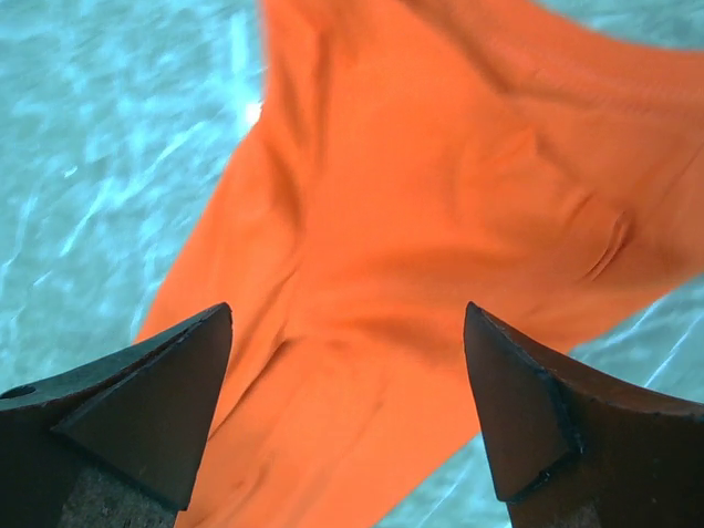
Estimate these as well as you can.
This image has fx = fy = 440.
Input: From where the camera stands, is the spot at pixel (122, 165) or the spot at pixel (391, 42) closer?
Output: the spot at pixel (391, 42)
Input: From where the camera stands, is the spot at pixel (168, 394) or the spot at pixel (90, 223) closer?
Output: the spot at pixel (168, 394)
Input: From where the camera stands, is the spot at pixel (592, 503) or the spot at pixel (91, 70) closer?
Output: the spot at pixel (592, 503)
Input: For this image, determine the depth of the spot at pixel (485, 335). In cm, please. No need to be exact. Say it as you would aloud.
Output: twelve centimetres
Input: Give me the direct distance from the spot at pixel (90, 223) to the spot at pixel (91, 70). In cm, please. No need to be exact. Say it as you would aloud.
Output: ten centimetres
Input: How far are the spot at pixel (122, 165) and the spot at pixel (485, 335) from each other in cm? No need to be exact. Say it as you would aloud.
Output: twenty-seven centimetres
